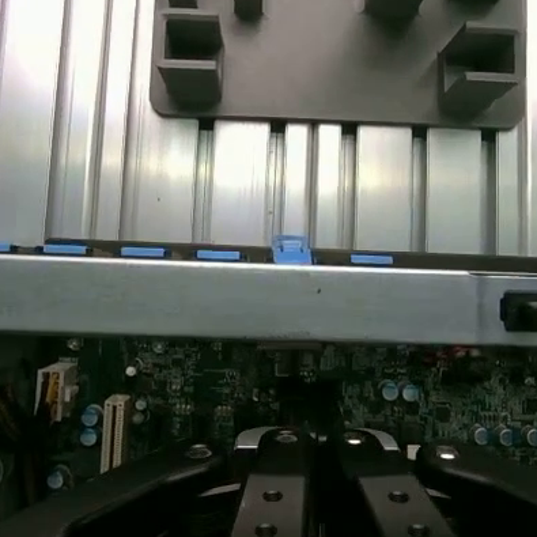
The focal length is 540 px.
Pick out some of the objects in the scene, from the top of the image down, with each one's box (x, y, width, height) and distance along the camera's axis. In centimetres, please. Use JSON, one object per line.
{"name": "blue plastic clip", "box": [272, 235, 41, 30], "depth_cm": 15.5}
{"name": "white connector", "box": [34, 362, 45, 59], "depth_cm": 24.0}
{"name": "white connector", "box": [99, 394, 33, 79], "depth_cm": 24.8}

